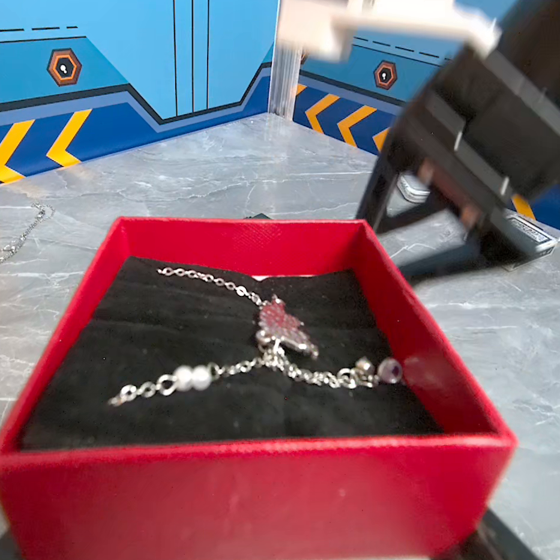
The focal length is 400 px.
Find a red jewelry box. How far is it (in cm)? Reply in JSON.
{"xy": [121, 509], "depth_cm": 6.0}
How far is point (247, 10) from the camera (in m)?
0.73
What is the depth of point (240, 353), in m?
0.09
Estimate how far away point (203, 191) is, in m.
0.54
